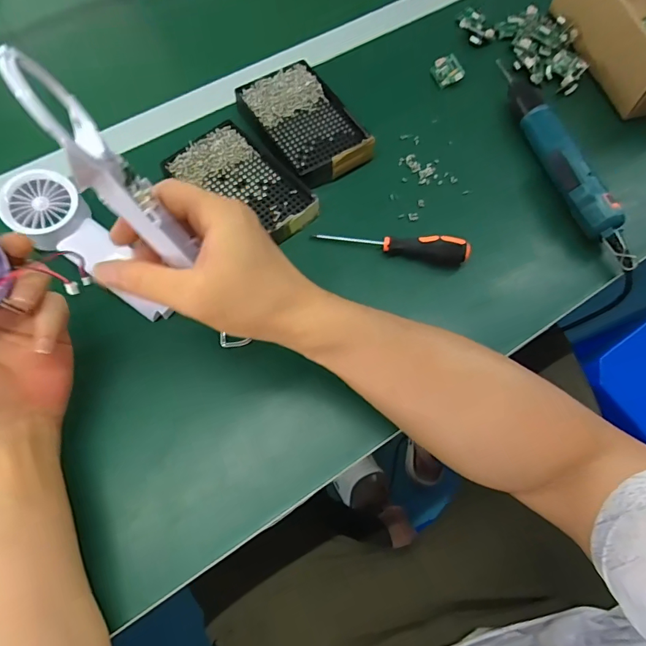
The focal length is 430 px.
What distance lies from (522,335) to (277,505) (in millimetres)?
304

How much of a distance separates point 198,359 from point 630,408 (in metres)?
1.13

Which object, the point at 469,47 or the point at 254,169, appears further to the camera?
the point at 469,47

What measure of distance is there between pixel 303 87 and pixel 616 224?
34.6 centimetres

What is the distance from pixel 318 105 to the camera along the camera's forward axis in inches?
18.75

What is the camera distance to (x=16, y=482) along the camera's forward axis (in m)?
0.27

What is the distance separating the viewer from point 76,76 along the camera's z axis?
0.51 m

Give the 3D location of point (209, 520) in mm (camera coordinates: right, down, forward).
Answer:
(-91, 159, 338)

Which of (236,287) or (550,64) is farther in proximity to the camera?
(550,64)

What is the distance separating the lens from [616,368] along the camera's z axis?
1.04 m

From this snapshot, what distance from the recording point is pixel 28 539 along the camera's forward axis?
10.43 inches

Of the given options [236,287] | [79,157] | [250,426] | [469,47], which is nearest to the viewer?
[79,157]

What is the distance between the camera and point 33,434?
0.29m

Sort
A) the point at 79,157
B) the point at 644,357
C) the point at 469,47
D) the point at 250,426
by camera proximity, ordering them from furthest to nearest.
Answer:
the point at 644,357 > the point at 469,47 > the point at 250,426 > the point at 79,157

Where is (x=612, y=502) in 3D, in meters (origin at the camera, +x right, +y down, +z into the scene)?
(0.190, 0.118, 0.271)

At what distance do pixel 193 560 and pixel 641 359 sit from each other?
3.442 feet

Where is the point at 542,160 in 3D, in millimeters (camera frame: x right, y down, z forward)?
(227, -167, 447)

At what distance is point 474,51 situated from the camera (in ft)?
1.74

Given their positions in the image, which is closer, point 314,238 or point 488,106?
point 314,238

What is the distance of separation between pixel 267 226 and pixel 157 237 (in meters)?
0.18

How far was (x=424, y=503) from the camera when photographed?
0.88 metres

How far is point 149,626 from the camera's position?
0.96 metres

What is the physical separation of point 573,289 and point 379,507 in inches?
29.33
